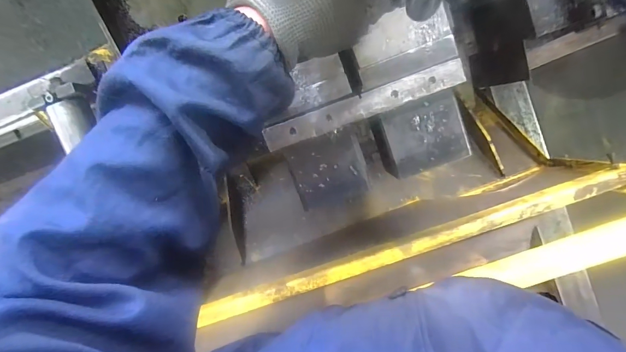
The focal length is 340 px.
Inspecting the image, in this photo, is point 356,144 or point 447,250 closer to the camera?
point 356,144

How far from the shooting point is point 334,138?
410mm

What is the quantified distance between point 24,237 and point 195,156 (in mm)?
100

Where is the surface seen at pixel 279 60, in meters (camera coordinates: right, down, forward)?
(-0.022, -0.076, 0.221)

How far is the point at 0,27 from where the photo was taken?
837 millimetres

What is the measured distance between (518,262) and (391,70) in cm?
24.9

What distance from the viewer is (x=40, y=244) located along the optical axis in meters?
0.183

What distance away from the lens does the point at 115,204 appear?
0.199 metres

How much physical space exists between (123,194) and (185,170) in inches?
1.49

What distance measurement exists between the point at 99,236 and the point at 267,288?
0.348 meters

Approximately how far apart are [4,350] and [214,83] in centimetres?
17.3

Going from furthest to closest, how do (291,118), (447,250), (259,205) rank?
(259,205) → (447,250) → (291,118)

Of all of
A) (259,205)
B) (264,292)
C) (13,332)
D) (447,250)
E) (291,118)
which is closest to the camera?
(13,332)

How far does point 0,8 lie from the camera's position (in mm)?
809

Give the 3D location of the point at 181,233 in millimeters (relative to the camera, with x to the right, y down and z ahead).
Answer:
(-93, 40, 236)

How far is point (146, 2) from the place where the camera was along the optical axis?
28.15 inches

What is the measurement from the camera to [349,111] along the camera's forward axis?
0.392 metres

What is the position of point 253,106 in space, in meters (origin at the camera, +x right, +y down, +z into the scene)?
(-0.039, -0.045, 0.218)

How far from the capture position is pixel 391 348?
21.9 centimetres

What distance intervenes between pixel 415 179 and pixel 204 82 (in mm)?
611

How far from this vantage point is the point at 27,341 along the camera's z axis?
169 millimetres

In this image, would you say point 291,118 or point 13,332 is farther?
point 291,118

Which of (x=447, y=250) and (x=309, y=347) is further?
(x=447, y=250)
